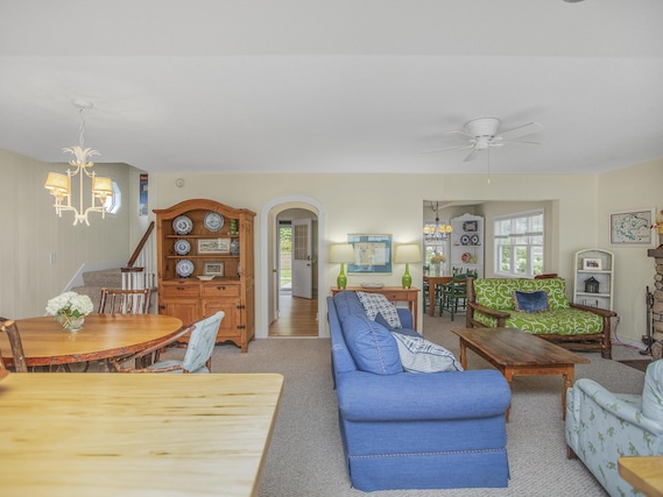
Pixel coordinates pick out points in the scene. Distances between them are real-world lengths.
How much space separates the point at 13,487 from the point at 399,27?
2167 millimetres

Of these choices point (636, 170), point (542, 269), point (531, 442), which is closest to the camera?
point (531, 442)

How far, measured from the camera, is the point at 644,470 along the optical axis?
2.91ft

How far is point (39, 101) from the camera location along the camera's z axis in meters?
2.65

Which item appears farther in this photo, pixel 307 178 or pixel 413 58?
pixel 307 178

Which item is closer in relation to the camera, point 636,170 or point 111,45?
point 111,45

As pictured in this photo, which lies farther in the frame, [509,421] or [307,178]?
[307,178]

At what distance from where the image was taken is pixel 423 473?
6.52 ft

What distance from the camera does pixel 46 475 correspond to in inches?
26.1

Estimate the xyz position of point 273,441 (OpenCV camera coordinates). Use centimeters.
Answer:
(-41, 138, 249)

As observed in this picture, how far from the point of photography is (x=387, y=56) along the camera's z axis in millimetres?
2064

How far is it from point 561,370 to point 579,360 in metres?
0.16

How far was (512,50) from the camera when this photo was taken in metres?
1.98

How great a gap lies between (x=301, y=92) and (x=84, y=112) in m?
1.82

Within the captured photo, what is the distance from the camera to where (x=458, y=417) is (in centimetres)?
194

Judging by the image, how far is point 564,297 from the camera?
4858 mm

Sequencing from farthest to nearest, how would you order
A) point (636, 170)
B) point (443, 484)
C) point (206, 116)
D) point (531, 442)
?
1. point (636, 170)
2. point (206, 116)
3. point (531, 442)
4. point (443, 484)

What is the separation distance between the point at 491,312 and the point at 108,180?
4156mm

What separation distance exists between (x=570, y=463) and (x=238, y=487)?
2527mm

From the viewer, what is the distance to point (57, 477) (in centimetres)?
66

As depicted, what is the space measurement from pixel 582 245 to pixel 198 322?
5.71 m

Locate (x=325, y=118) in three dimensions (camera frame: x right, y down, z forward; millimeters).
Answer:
(-50, -1123, 3006)

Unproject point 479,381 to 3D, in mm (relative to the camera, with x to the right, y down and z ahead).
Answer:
(823, 738, 1941)
